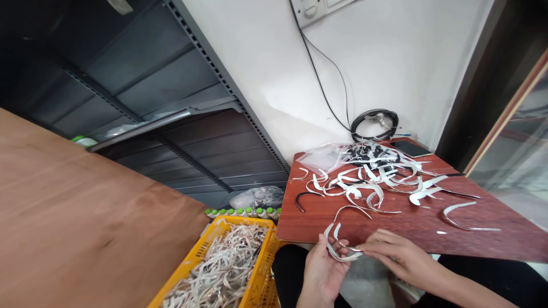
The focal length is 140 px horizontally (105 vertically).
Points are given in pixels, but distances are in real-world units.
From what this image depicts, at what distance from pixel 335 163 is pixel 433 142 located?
452 millimetres

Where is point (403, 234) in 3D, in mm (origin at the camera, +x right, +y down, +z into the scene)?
(319, 264, 308)

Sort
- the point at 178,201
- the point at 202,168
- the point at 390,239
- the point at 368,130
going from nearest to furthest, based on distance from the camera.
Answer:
the point at 390,239 → the point at 368,130 → the point at 178,201 → the point at 202,168

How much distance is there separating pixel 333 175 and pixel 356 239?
0.283 m

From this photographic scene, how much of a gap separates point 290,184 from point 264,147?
35.2 cm

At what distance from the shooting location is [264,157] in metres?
0.922

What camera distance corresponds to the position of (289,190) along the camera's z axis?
1.918ft

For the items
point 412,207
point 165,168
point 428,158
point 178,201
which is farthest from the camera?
point 165,168

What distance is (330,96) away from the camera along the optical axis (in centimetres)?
57.3

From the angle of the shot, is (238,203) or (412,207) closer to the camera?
(412,207)

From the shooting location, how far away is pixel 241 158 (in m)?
1.006

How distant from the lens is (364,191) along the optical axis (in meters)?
0.449

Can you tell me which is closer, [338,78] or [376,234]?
[376,234]

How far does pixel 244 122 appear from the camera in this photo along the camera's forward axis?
724 mm

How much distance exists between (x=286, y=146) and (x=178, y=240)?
3.673ft

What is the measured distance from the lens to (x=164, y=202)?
3.084 feet

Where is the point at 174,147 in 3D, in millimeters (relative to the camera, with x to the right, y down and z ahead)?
(-722, -66, 1063)

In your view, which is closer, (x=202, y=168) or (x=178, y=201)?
(x=178, y=201)

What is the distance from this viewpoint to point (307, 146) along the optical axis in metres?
0.833

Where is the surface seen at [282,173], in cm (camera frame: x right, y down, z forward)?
(6.9, 20.2, 103.5)

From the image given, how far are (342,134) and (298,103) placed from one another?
0.315 m

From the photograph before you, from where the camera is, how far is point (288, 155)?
917 millimetres

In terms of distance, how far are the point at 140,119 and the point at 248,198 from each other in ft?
3.293
